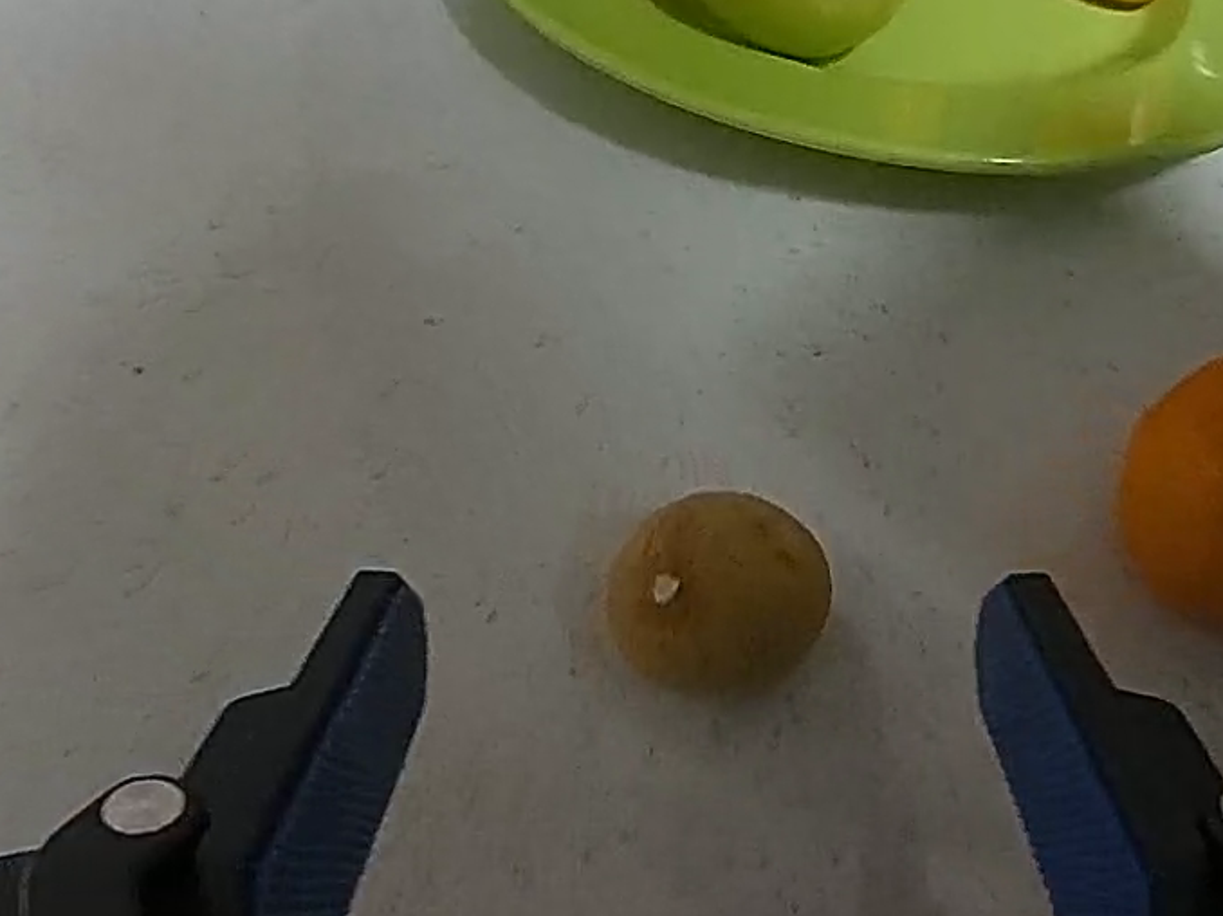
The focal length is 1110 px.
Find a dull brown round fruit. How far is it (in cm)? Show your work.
Location: (717, 594)
Opposite edges: (605, 591), (832, 591)
Span in pixels = 832 - 605 = 227 px
Real span ~ 2.9 cm
Distance = focal length * real span / span in pixels = 1110 * 2.9 / 227 = 14.2 cm
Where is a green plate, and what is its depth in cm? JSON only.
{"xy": [998, 73], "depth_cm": 23.6}
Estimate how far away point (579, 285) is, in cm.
19.6
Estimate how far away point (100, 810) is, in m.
0.07
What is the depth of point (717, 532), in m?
0.14
